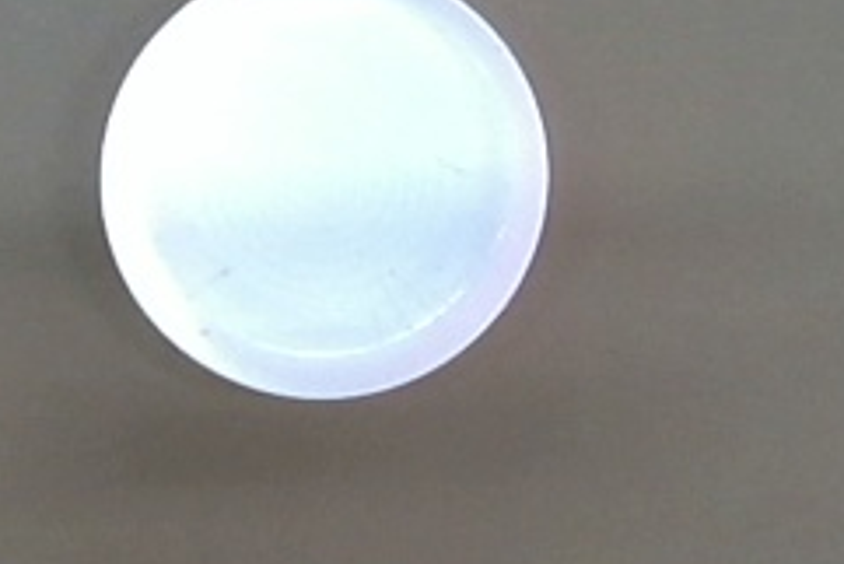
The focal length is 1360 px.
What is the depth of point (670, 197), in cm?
57.6
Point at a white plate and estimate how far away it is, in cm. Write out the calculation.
Position in the image: (323, 152)
Endpoints: (103, 178), (548, 178)
Apparent size = 548 - 103 = 445 px
True size ≈ 18.4 cm
Depth = focal length · true size / apparent size = 1360 · 18.4 / 445 = 56.2 cm
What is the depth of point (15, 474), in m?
0.604
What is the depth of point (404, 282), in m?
0.579
